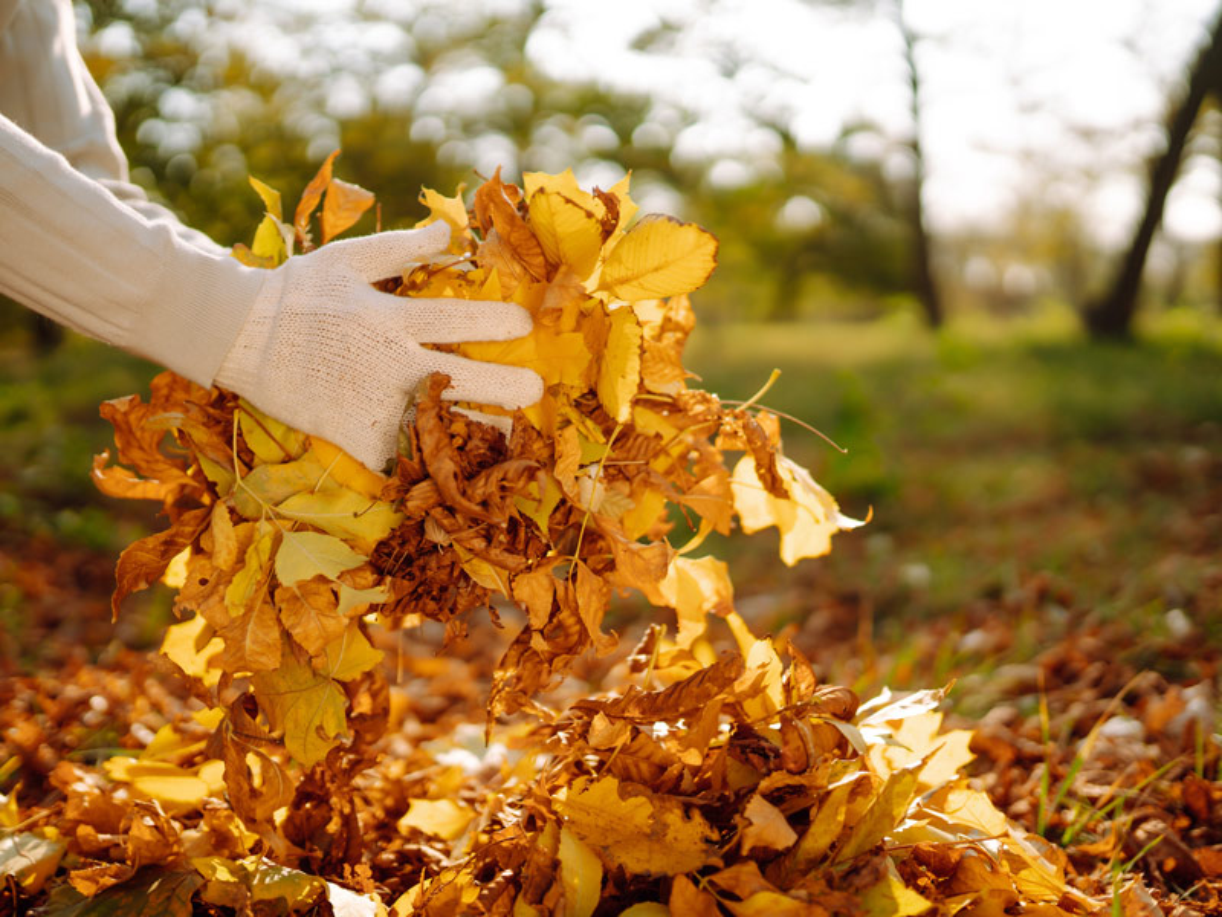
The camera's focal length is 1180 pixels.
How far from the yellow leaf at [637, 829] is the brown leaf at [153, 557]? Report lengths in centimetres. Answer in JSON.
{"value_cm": 31.1}
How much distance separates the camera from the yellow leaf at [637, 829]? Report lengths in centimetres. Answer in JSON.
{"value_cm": 63.3}
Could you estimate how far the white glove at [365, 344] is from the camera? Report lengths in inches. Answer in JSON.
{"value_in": 26.5}
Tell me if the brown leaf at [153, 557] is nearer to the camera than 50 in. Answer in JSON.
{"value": true}
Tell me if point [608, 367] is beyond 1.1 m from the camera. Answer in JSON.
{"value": false}
